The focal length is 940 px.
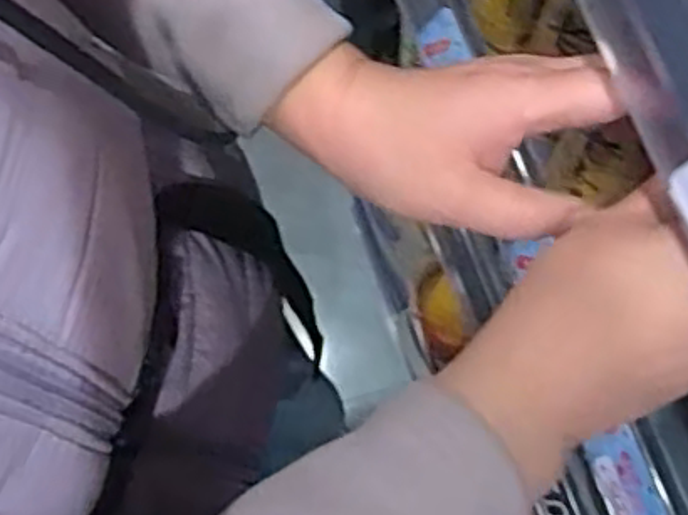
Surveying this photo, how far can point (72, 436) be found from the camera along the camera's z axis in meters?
0.28

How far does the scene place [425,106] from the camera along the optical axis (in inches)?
13.37

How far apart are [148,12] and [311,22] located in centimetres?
6.3

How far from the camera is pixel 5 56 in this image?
0.24 metres

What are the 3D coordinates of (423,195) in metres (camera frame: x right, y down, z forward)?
(0.030, -0.023, 0.345)

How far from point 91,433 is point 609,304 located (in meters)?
0.17

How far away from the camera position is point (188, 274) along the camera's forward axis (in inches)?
15.69

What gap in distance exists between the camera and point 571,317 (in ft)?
1.02

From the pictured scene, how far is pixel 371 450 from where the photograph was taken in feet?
0.94

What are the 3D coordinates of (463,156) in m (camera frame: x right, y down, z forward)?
(0.044, -0.037, 0.333)

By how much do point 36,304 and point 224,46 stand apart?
0.462ft

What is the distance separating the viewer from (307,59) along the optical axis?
0.36 m

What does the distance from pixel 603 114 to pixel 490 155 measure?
0.139 ft

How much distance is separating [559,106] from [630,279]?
2.60 inches

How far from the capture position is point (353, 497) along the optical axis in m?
0.28

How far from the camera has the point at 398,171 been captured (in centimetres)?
34.6

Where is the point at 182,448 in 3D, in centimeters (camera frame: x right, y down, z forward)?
(-6.5, 7.7, 39.0)
